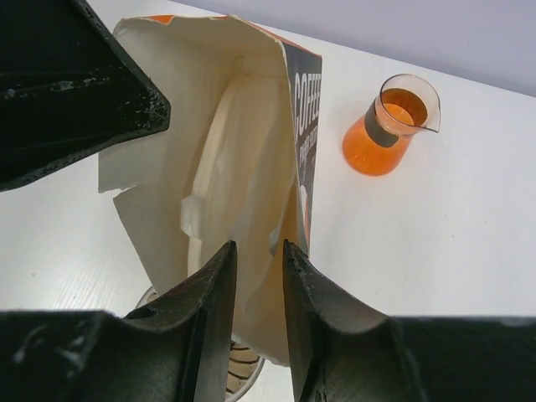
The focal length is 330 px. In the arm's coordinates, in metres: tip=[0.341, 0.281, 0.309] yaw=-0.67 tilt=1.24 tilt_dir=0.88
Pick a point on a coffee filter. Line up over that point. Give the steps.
Coffee filter: pixel (222, 167)
Where the gripper would land: (259, 251)
Offset right in the image ≈ -0.017 m
Offset up in the image ≈ 0.035 m
Image right, in the arm's axes = (cos(yaw), sin(yaw)) = (cos(-0.67), sin(-0.67)) = (0.784, -0.621)
Image up, in the arm's axes = (-sin(yaw), cos(yaw)) = (0.621, 0.784)
Move = offset right × image right + offset up × image up = -0.017 × (0.784, -0.621) + 0.035 × (0.621, 0.784) = (0.008, 0.038) m
Target = tip + move = (0.341, 0.281) + (0.008, 0.038) = (0.349, 0.319) m
Length of the move = √(0.008² + 0.038²) = 0.039 m
Lined up already (within 0.02 m)? 0.039 ≥ 0.02, so no
